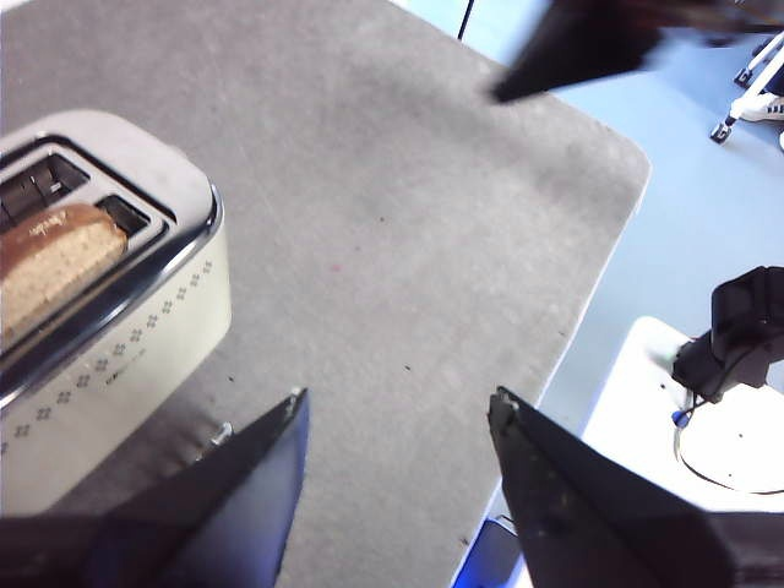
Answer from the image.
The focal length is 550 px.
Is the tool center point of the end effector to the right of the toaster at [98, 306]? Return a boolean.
true
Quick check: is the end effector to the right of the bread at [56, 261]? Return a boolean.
true
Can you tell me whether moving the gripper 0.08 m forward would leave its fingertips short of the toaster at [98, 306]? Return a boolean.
true
